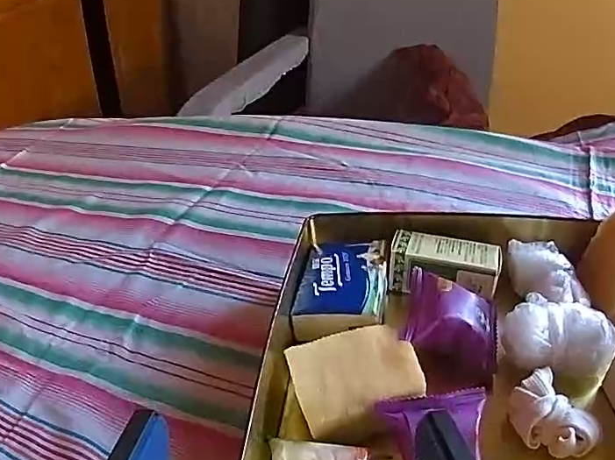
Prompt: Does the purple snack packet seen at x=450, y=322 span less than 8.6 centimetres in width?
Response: yes

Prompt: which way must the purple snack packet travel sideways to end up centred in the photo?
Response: left

